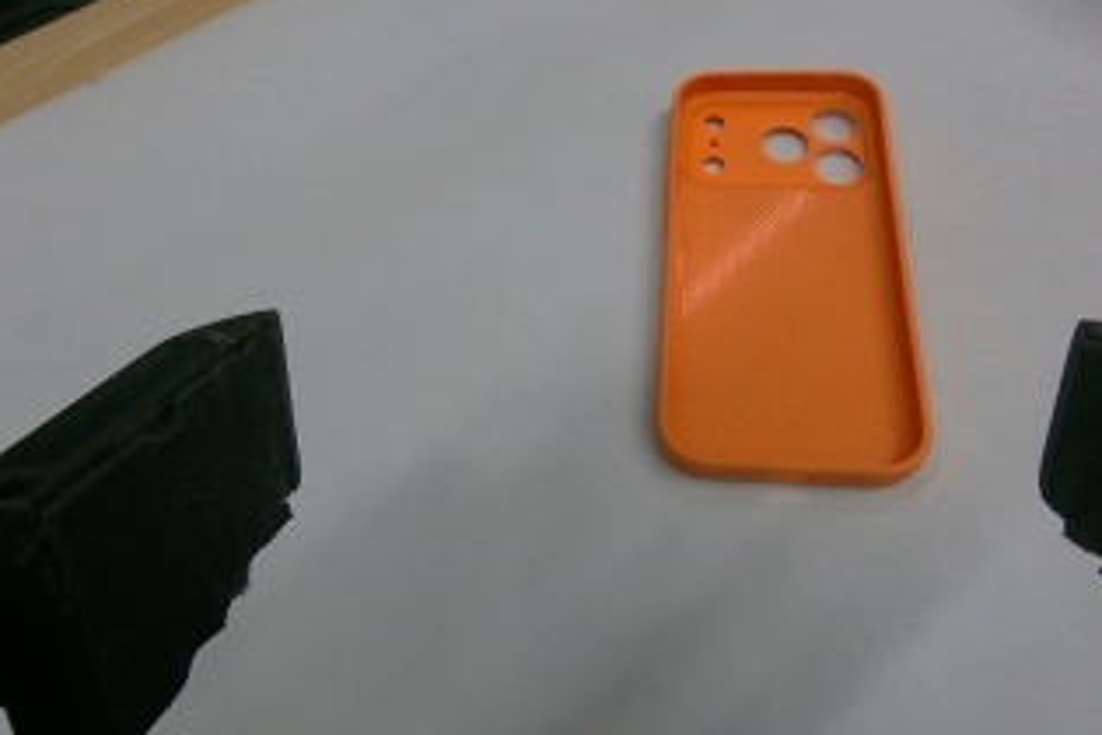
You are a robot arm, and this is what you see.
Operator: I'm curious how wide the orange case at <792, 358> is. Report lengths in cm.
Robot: About 7.7 cm.
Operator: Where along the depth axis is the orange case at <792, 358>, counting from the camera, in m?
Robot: Around 0.231 m.
